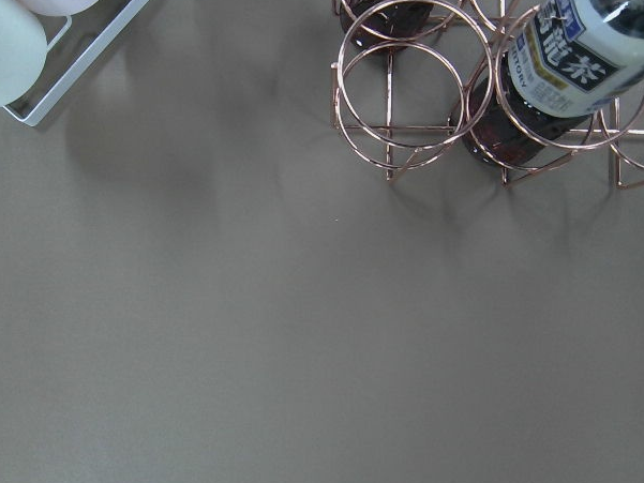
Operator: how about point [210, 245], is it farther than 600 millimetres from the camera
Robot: no
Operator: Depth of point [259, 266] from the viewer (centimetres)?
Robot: around 38.7 centimetres
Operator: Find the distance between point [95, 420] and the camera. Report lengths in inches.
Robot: around 15.0 inches
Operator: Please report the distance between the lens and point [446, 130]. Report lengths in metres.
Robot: around 0.389 metres
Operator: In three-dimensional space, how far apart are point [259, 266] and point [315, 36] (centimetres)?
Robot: around 18.7 centimetres
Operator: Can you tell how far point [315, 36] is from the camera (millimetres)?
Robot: around 396 millimetres
